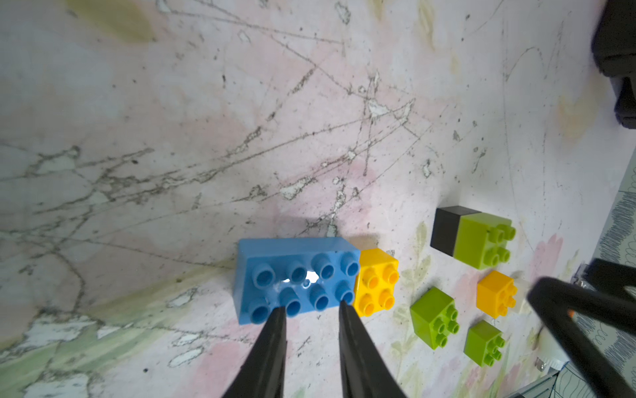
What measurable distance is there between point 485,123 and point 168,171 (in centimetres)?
23.1

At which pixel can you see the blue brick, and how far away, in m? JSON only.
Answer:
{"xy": [296, 271], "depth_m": 0.104}

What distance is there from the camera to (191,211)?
0.099 meters

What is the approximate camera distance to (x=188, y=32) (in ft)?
0.283

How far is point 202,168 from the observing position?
3.85 inches

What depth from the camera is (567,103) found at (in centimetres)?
25.3

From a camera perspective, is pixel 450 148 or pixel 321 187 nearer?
pixel 321 187

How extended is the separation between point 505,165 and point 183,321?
28.5 centimetres

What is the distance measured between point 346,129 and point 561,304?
0.428 feet

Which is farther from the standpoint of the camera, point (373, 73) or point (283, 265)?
point (373, 73)

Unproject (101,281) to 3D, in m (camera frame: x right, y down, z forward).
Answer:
(-0.085, 0.033, 0.089)

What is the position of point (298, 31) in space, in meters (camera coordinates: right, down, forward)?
(-0.007, -0.072, 0.105)

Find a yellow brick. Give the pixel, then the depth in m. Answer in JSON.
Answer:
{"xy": [376, 282], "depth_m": 0.130}

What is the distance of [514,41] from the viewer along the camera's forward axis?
0.184 m

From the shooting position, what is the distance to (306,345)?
0.475ft

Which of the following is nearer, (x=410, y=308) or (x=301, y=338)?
(x=301, y=338)

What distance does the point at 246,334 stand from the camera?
123 millimetres

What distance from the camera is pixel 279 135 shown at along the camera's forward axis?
11.0 centimetres

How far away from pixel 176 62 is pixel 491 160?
24.6cm
